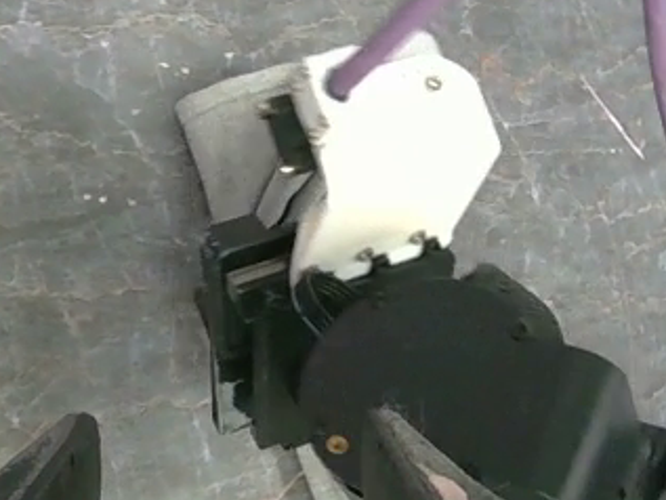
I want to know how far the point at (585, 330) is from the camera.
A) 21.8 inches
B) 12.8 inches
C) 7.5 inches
A) 21.8 inches
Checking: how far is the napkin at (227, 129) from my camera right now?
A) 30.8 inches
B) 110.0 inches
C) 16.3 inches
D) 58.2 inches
C) 16.3 inches
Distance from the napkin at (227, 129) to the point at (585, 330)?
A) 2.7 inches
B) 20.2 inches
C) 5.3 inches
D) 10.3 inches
D) 10.3 inches
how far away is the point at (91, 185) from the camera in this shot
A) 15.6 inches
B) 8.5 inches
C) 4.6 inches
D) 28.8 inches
A) 15.6 inches
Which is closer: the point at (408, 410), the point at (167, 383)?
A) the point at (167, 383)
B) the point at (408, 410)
B) the point at (408, 410)
